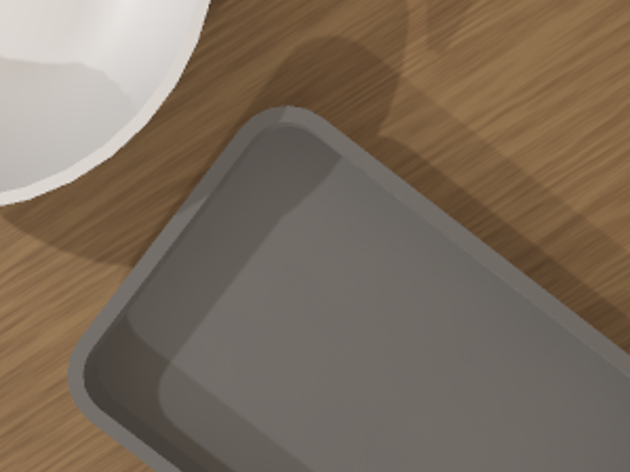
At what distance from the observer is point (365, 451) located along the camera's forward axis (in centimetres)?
21.9

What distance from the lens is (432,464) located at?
0.718 ft

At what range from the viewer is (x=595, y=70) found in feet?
0.71

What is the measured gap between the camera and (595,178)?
0.22 m

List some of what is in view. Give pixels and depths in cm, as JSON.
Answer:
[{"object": "tray", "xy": [386, 407], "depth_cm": 21.9}]

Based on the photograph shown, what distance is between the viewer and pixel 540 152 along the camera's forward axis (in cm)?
21.8

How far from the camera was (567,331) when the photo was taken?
216 millimetres
